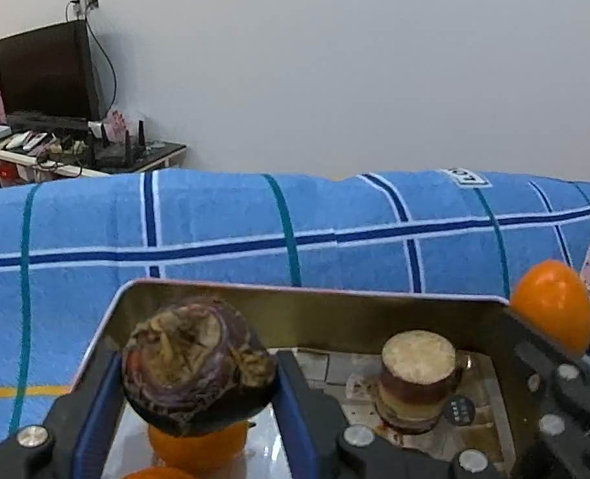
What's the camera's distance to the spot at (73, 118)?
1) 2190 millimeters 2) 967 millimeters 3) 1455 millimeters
3
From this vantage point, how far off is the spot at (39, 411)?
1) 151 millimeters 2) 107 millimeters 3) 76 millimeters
1
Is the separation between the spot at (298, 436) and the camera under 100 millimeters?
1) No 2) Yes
2
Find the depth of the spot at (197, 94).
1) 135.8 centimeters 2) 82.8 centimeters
1
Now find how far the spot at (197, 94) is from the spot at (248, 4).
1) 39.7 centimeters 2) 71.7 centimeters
1
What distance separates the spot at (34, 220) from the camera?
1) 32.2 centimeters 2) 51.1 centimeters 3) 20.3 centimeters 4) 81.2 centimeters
3
